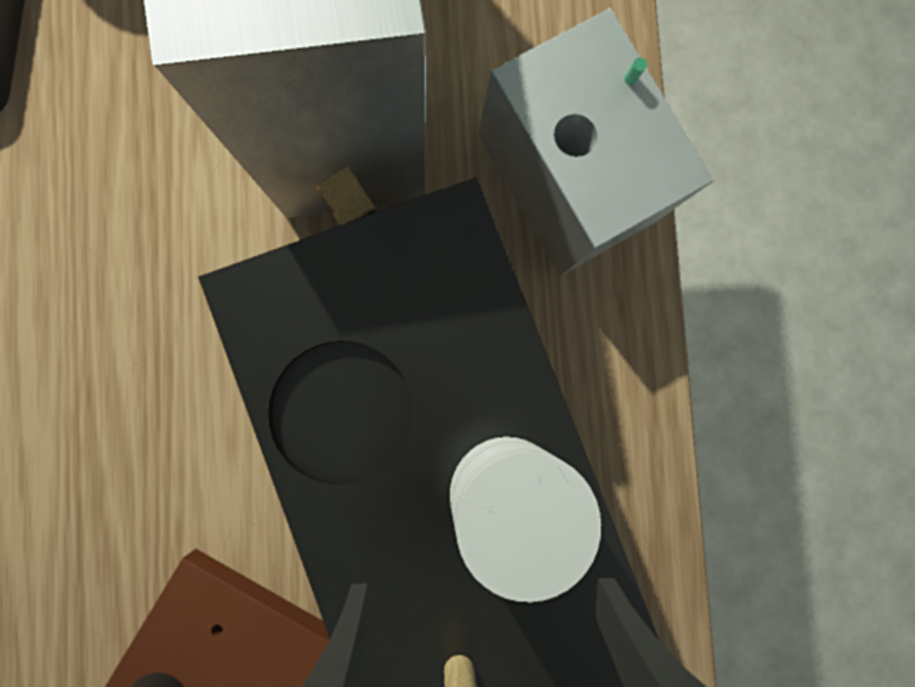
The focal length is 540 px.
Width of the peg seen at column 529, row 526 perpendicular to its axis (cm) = 4
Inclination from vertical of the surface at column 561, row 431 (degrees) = 90
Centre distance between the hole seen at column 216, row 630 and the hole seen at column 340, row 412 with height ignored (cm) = 12
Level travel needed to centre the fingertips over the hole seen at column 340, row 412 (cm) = 6
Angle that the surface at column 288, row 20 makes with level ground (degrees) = 0
